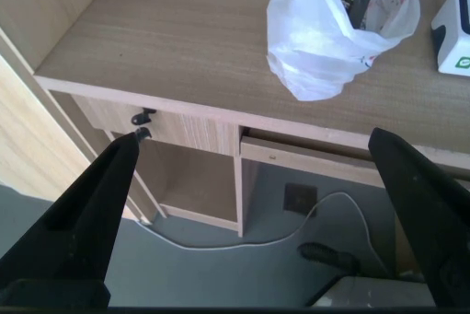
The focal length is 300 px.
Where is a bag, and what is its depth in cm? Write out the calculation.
Position in the image: (321, 52)
Opposite edges: (268, 41), (399, 41)
Size in pixels = 399 - 268 = 131 px
True size ~ 14.9 cm
Distance = focal length * true size / size in pixels = 300 * 14.9 / 131 = 34.1 cm
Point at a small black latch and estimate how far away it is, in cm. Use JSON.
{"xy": [142, 119], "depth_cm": 45.9}
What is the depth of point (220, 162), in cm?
102.5
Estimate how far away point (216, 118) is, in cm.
41.6
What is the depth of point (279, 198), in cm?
107.3
